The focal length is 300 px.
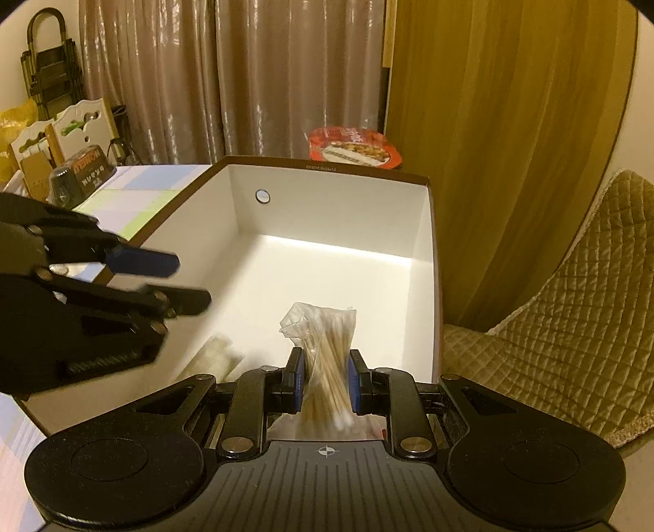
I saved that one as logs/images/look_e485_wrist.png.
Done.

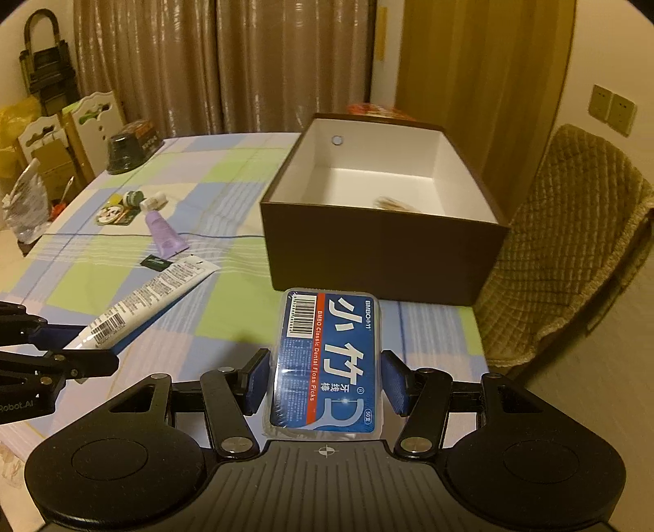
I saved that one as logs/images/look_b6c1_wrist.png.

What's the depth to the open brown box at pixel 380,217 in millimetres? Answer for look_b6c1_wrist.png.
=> 261 mm
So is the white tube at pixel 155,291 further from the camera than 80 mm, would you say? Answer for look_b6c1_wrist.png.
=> yes
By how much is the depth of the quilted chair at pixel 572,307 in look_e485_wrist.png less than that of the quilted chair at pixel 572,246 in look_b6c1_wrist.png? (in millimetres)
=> 78 mm
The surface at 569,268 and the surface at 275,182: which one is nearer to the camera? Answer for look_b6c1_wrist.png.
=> the surface at 275,182
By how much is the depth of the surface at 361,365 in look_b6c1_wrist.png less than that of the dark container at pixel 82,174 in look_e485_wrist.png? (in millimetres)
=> 362 mm
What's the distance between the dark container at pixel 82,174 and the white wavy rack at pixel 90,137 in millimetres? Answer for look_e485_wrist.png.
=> 737 mm
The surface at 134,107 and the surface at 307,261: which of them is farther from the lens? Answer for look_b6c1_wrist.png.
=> the surface at 134,107
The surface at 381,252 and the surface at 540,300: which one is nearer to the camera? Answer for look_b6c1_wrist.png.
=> the surface at 381,252
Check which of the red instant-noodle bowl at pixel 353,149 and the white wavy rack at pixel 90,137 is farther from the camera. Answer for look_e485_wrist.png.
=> the white wavy rack
